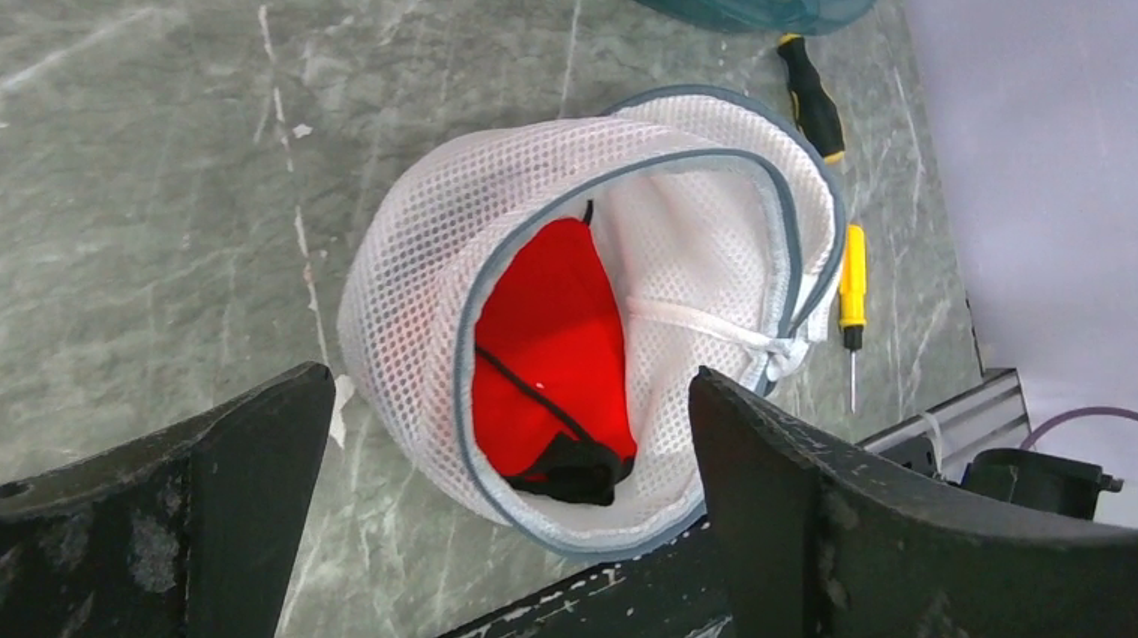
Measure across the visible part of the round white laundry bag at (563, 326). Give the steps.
True size ≈ 22.2 cm
Edges: (446, 493), (729, 91)
Size in the image = sqrt((729 - 446)^2 + (493 - 91)^2) = 492 px
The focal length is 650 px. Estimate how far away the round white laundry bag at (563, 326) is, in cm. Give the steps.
Depth = focal length * true size / size in the image = 650 * 22.2 / 492 = 29.3 cm
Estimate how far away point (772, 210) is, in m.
0.263
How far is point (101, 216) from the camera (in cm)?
26.4
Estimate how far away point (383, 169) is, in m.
0.329
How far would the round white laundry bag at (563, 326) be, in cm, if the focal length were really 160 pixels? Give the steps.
Depth = focal length * true size / size in the image = 160 * 22.2 / 492 = 7.2 cm
